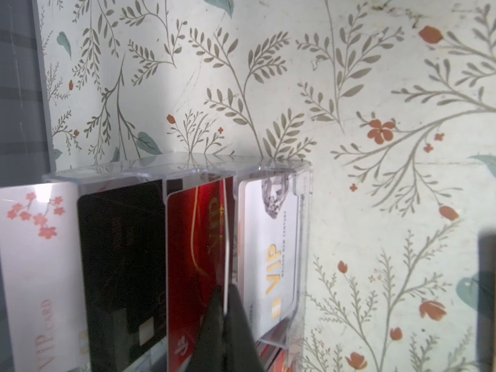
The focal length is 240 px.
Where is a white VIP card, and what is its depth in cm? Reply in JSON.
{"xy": [267, 198], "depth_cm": 12.5}
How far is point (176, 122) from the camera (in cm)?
18.8
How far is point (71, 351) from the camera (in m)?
0.111
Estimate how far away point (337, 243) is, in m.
0.148
